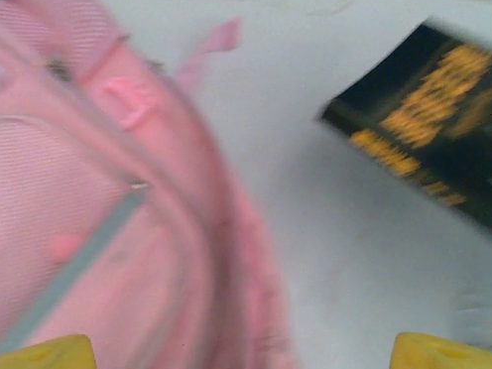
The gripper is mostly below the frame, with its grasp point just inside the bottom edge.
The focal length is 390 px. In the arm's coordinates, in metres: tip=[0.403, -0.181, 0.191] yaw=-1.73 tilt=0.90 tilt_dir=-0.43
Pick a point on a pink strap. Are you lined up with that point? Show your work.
Pink strap: at (223, 40)
Where the gripper would land if it went straight down: (158, 367)
Gap right in the image ≈ 0.037 m
Gap up in the image ≈ 0.268 m
Image right, in the arm's axes = (cos(yaw), sin(yaw)) = (cos(-1.73), sin(-1.73)) = (-0.159, -0.987)
Image up, in the arm's axes = (-sin(yaw), cos(yaw)) = (0.987, -0.159)
Move = gap right · image right + gap up · image up = 0.037 · (-0.159, -0.987) + 0.268 · (0.987, -0.159) = (0.259, -0.079) m
Target = tip + move = (0.403, -0.181) + (0.259, -0.079) = (0.662, -0.260) m
Distance to move = √(0.259² + (-0.079)²) = 0.271 m
Lined up (within 0.02 m)? 0.271 ≥ 0.02, so no
